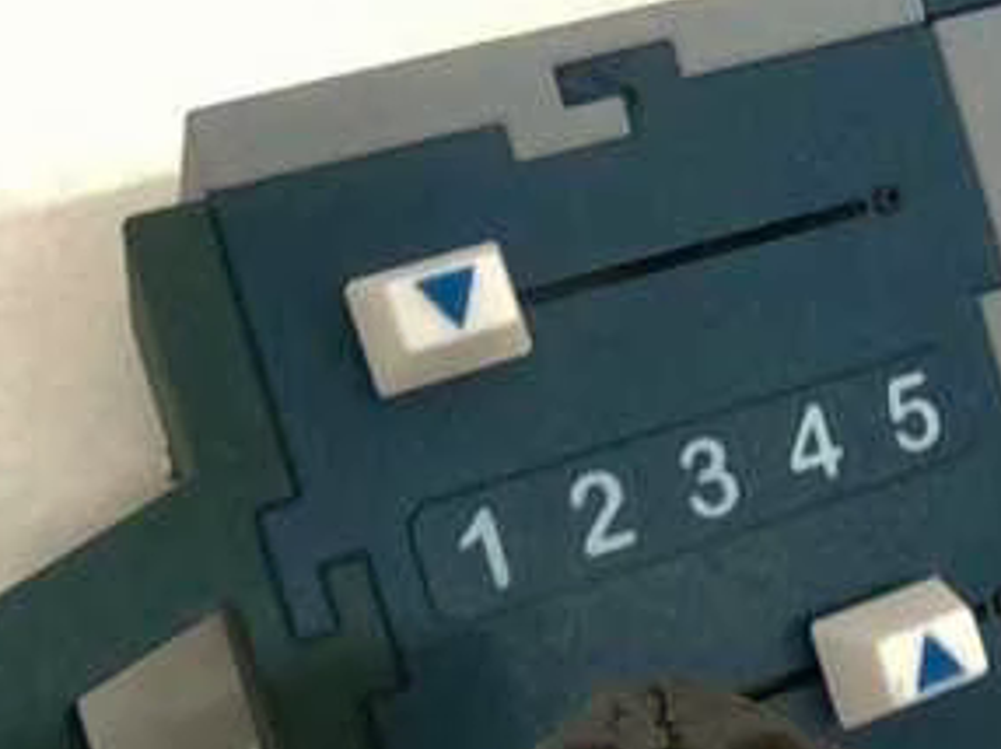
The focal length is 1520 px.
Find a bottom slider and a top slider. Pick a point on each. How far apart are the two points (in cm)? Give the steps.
Bottom slider: at (904, 652), depth: about 18.3 cm
Top slider: at (439, 316), depth: about 17.0 cm
Offset across the image: about 6.7 cm
Depth offset = 18.3 - 17.0 = 1.3 cm
Straight-line distance = sqrt(offset across the image^2 + depth offset^2) = sqrt(6.7^2 + 1.3^2) = 6.8 cm
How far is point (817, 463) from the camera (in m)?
0.196
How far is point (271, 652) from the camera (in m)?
0.177
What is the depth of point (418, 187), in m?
0.185
